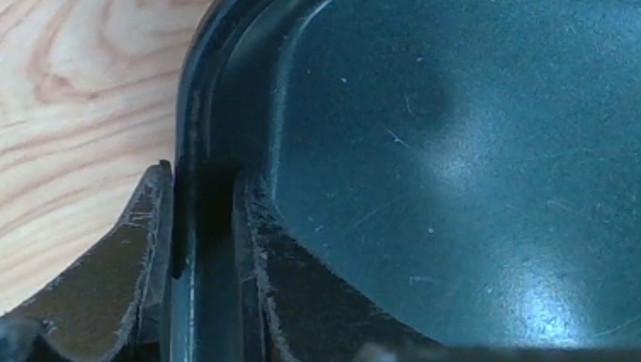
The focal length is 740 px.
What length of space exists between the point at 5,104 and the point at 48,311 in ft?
0.313

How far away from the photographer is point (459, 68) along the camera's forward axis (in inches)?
5.73

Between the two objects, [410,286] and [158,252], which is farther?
[410,286]

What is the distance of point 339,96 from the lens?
5.85 inches

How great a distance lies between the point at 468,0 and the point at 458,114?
2.3 centimetres

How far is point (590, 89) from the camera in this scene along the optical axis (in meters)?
0.147

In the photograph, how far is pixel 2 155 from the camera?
0.541ft

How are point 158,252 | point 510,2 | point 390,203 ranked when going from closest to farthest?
point 158,252, point 510,2, point 390,203

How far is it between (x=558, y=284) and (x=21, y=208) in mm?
124

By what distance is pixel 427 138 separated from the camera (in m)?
0.153

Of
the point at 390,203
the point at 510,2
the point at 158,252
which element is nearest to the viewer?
the point at 158,252

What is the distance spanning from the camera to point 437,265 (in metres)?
0.168

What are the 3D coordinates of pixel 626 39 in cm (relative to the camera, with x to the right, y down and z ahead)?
(5.6, -2.6, 14.2)

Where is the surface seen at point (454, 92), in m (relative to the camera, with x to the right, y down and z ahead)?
(0.026, -0.018, 0.148)

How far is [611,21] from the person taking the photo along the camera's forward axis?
5.53 inches

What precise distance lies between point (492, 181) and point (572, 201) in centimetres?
1.7

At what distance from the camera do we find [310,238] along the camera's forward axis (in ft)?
0.545

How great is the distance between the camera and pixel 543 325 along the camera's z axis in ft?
0.578

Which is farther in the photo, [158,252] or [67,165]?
[67,165]

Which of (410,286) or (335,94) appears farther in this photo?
(410,286)

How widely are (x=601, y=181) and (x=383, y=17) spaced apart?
0.184 ft

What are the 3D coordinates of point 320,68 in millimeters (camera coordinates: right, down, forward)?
(0, -22, 146)

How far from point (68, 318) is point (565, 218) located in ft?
0.377
